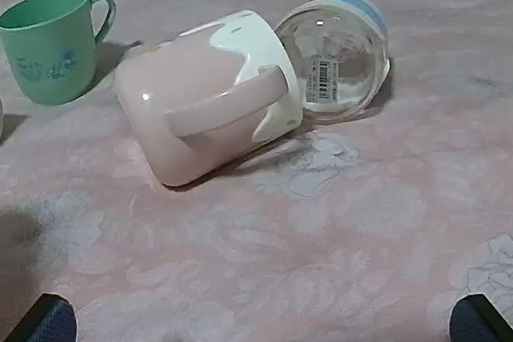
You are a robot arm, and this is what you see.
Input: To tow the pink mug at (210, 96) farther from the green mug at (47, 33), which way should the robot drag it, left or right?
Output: Right.
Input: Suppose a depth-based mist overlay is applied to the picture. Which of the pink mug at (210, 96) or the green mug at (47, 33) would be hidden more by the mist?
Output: The green mug.
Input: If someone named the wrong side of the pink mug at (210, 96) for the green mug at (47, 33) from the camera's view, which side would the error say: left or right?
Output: Right.
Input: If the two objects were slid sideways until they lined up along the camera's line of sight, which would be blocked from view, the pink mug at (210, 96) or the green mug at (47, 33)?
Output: The green mug.
